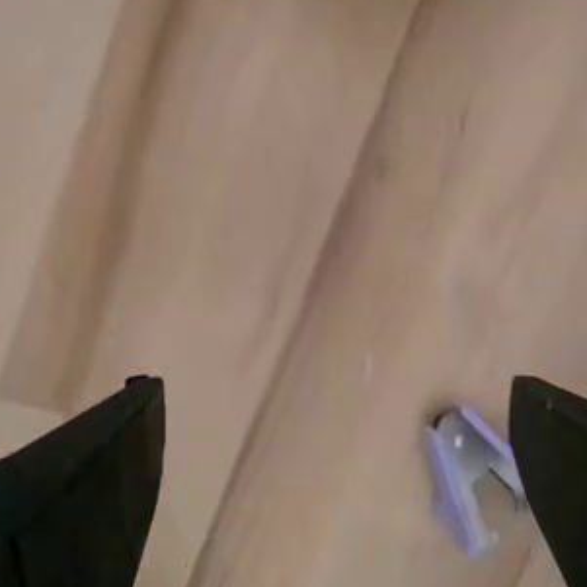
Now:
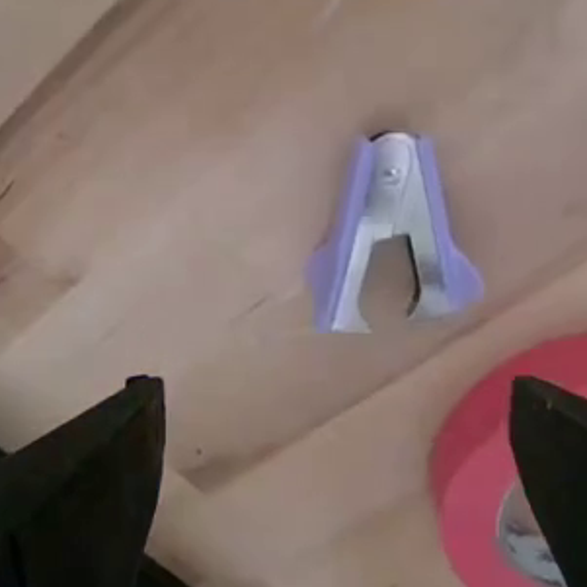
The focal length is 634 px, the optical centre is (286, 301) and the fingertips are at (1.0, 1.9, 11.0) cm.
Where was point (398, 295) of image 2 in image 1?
[504, 504]
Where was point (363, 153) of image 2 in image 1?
[435, 436]
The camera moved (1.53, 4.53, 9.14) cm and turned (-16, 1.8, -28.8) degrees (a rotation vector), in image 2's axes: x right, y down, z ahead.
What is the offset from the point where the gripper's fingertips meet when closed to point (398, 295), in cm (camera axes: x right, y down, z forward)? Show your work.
Match in image 1: (504, 504)
Lens distortion: small
Without the rotation = (504, 504) rotated by (16, -1.8, 28.8) degrees = (396, 395)
Parallax in y = 395 - 295 = 100 px
Pixels from centre = 395 - 301 = 94 px
Depth = (focal length * move down - pixels from centre * move ahead) / parallax = (634 * 4.53 - 94 * 9.14) / 100 = (2872.02 - 859.16) / 100 = 2012.86 / 100 = 20.1 cm
Right of the camera = (x - centre x) * depth / focal length = (398 - 286) * 20.1 / 634 = 3.6 cm
Down from the camera = (y - centre y) * depth / focal length = (295 - 301) * 20.1 / 634 = -0.2 cm
Offset = (right, down, depth) - fingertips = (3.6, -0.2, 20.1) - (1.0, 1.9, 11.0) = (2.6, -2.1, 9.1) cm
Would the fingertips close on that exact spot? no
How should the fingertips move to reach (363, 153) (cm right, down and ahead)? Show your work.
Match in image 1: (435, 436)
Lens distortion: small
Without the rotation = (435, 436) rotated by (16, -1.8, 28.8) degrees = (373, 312)
Parallax in y = 312 - 153 = 159 px
Pixels from centre = 312 - 301 = 11 px
Depth = (focal length * move down - pixels from centre * move ahead) / parallax = (634 * 4.53 - 11 * 9.14) / 159 = (2872.02 - 100.54) / 159 = 2771.48 / 159 = 17.4 cm
Right of the camera = (x - centre x) * depth / focal length = (363 - 286) * 17.4 / 634 = 2.1 cm
Down from the camera = (y - centre y) * depth / focal length = (153 - 301) * 17.4 / 634 = -4.1 cm
Offset = (right, down, depth) - fingertips = (2.1, -4.1, 17.4) - (1.0, 1.9, 11.0) = (1.1, -6.0, 6.4) cm
Would the fingertips close on that exact spot? no
